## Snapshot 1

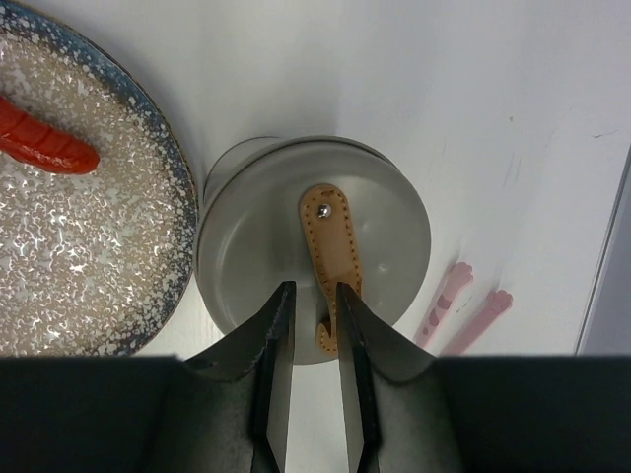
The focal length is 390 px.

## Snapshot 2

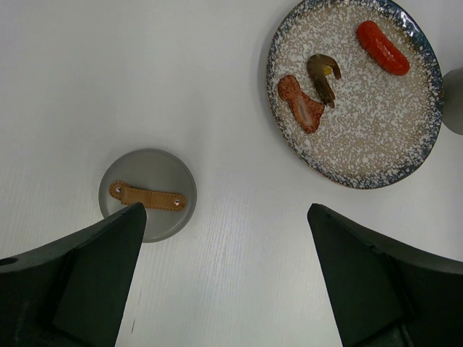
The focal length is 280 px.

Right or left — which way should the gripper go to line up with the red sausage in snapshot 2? right
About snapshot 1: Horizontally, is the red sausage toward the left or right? left
